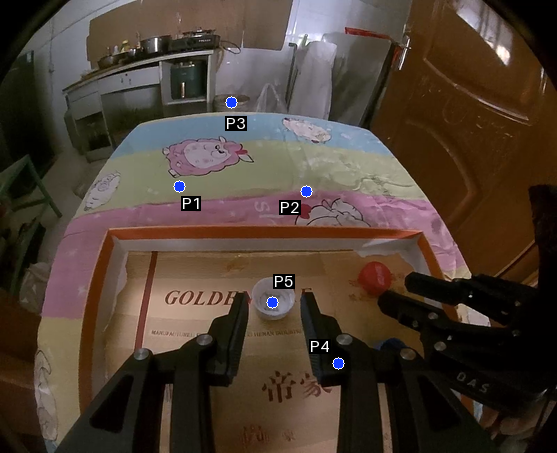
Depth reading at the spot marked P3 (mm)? 1417 mm.
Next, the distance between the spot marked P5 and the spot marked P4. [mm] 86 mm.
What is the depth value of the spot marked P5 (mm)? 151 mm.
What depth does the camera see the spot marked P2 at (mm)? 242 mm.
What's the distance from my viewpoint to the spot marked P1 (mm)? 224 mm.
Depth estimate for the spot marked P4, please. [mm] 69 mm.
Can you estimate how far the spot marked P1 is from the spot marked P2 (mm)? 149 mm.
